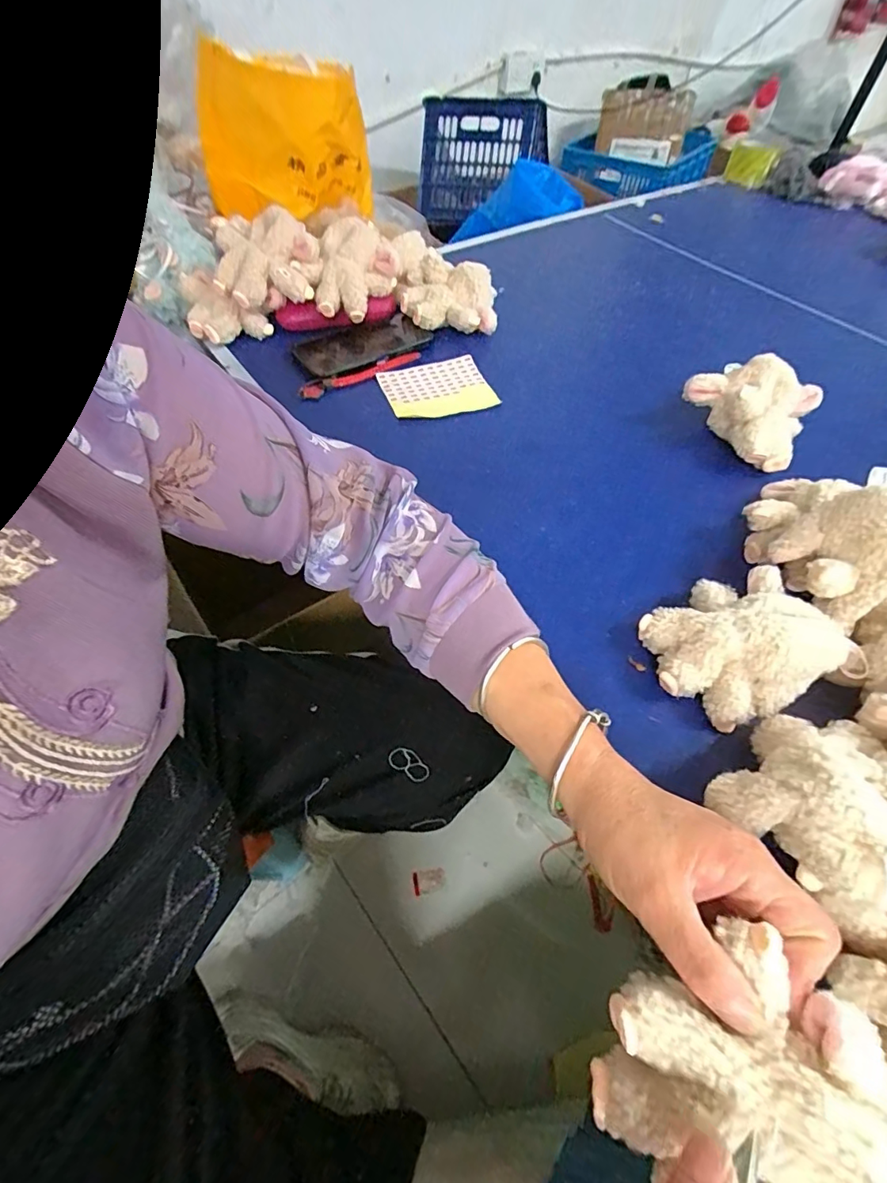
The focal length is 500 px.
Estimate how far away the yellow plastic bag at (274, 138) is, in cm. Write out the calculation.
Edge pixels: (300, 56), (300, 220)
Actual size ≈ 22.5 cm
Size in the image = 220 - 56 = 164 px
Distance from the camera = focal length · actual size / size in the image = 500 · 22.5 / 164 = 68.6 cm
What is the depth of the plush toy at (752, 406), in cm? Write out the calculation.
Edge pixels: (683, 384), (790, 465)
Actual size ≈ 13.9 cm
Size in the image = √((790 - 683)² + (465 - 384)²) = 134 px
Distance from the camera = focal length · actual size / size in the image = 500 · 13.9 / 134 = 51.9 cm
